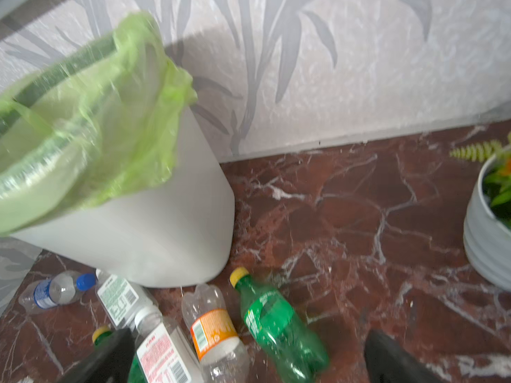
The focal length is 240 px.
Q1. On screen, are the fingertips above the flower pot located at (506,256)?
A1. No.

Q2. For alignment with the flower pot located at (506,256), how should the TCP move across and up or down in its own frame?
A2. Right by 24.0 cm and down by 4.7 cm.

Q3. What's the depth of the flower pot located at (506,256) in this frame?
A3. 21.4 cm.

